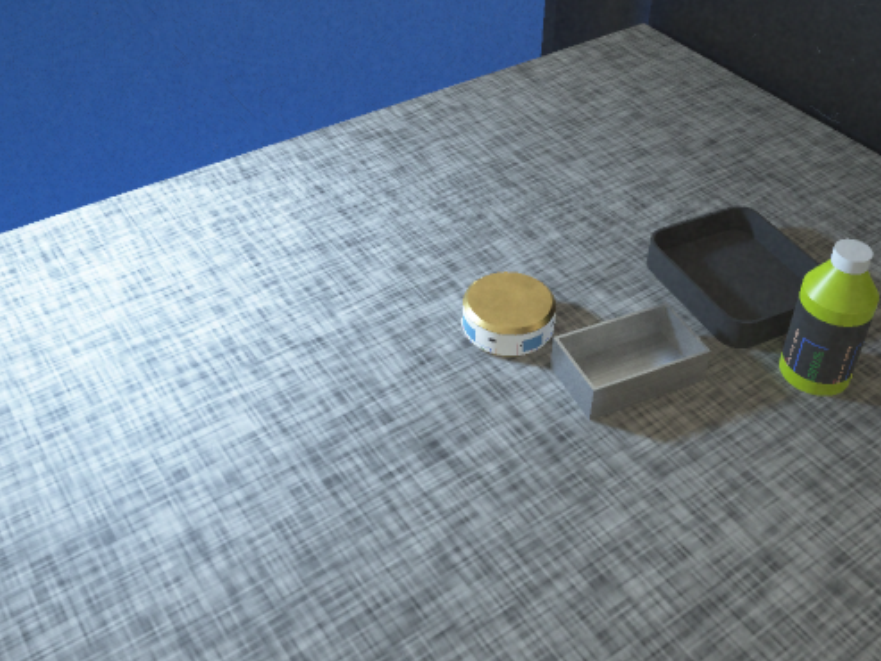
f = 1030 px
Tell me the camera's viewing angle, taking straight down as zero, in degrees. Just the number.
47
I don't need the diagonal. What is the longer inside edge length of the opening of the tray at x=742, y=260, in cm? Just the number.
15
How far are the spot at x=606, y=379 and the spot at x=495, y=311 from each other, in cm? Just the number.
11
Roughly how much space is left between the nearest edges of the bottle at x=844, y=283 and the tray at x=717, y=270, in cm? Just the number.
2
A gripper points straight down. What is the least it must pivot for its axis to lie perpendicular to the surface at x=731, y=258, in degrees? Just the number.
0
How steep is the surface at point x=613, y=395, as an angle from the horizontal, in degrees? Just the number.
90
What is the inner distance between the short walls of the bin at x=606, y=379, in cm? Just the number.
11
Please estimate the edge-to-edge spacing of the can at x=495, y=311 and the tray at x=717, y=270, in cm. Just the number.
13
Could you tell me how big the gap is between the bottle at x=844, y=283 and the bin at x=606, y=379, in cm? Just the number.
7
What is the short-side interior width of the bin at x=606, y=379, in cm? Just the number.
6
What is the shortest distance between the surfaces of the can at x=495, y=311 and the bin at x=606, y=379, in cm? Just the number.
2
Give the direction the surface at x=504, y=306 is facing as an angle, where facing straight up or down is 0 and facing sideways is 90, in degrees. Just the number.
0
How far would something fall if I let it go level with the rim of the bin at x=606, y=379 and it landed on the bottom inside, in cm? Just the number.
3
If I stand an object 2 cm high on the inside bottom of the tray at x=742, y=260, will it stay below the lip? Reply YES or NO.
YES
